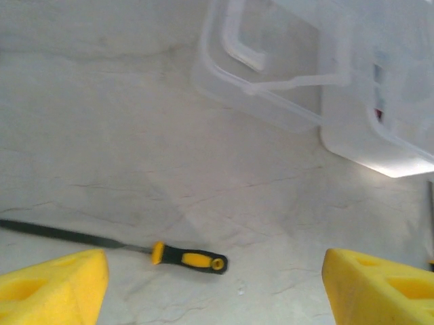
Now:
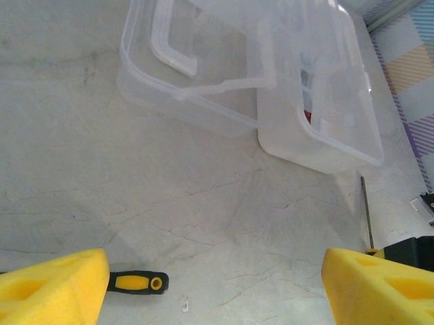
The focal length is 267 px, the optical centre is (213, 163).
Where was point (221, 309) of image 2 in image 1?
[273, 298]
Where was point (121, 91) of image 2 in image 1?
[193, 84]
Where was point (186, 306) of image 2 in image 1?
[241, 289]
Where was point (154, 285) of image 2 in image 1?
[216, 265]
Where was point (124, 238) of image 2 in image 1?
[190, 220]
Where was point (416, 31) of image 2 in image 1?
out of view
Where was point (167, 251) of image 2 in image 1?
[227, 236]
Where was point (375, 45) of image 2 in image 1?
out of view
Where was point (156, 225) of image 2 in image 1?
[218, 211]
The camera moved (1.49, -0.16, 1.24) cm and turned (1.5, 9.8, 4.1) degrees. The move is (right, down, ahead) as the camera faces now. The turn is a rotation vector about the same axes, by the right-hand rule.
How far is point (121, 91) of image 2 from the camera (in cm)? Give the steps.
In image 1: (193, 84)
Lens distortion: small
Without the rotation = (193, 84) rotated by (-1.5, -9.8, -4.1) degrees = (141, 93)
Shift in x = 141 - 121 = 20 px
Pixels from centre = 141 - 213 = -72 px
Depth = (focal length * move right - pixels from centre * move ahead) / shift = (267 * 1.49 - (-72) * 1.24) / 20 = (397.83 - (-89.28)) / 20 = 487.11 / 20 = 24.4 cm
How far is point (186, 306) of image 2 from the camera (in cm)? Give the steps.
In image 1: (241, 289)
Lens distortion: small
Without the rotation = (241, 289) rotated by (-1.5, -9.8, -4.1) degrees = (205, 296)
Shift in x = 205 - 186 = 19 px
Pixels from centre = 205 - 213 = -8 px
Depth = (focal length * move right - pixels from centre * move ahead) / shift = (267 * 1.49 - (-8) * 1.24) / 19 = (397.83 - (-9.92)) / 19 = 407.75 / 19 = 21.5 cm
